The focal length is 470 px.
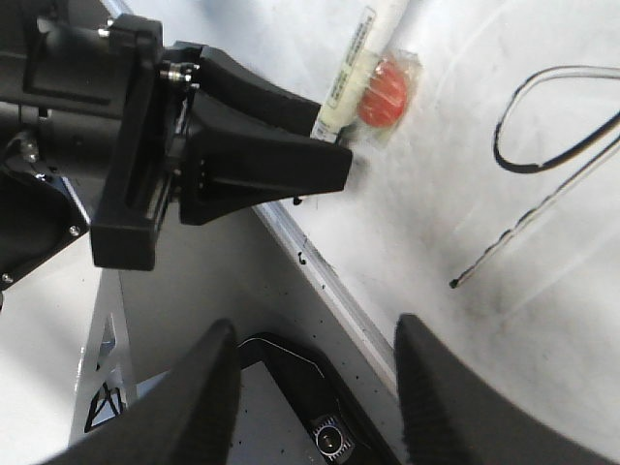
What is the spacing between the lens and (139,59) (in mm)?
179

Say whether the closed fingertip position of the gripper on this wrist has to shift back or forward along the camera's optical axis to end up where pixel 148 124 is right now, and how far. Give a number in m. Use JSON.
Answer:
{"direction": "forward", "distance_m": 0.054}

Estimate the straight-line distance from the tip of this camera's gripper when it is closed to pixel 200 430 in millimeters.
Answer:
43

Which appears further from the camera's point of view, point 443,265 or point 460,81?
point 443,265

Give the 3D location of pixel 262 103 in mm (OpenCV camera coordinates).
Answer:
(-25, -57, 228)

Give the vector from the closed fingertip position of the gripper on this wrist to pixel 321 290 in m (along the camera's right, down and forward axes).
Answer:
(0.004, 0.008, 0.164)

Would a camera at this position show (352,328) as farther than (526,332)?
Yes

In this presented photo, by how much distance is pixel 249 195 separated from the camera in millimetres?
208

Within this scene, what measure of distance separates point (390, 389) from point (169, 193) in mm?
158

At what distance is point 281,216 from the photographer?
0.977 ft

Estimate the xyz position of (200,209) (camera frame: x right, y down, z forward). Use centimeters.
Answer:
(-4.8, -0.5, 20.0)

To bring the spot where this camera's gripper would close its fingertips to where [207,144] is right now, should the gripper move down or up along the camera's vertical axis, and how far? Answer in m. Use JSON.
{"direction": "up", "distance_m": 0.061}

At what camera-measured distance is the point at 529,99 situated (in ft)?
0.578

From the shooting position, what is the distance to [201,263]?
124.7 centimetres

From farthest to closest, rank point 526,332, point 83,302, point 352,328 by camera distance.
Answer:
point 83,302, point 352,328, point 526,332

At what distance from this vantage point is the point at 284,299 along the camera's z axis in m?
1.093

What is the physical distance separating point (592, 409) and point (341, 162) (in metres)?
0.140

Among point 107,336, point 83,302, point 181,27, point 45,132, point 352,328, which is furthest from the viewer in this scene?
point 107,336

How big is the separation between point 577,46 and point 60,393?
50.5 centimetres

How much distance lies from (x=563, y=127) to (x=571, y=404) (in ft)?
0.364

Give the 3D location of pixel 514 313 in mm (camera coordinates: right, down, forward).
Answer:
(85, 38, 201)

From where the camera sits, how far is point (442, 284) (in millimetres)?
223

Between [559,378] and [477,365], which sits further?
[477,365]

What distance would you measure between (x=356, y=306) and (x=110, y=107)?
0.162 meters

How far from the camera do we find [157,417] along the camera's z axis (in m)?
0.073

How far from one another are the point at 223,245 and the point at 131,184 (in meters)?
1.042

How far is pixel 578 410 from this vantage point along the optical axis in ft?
0.629
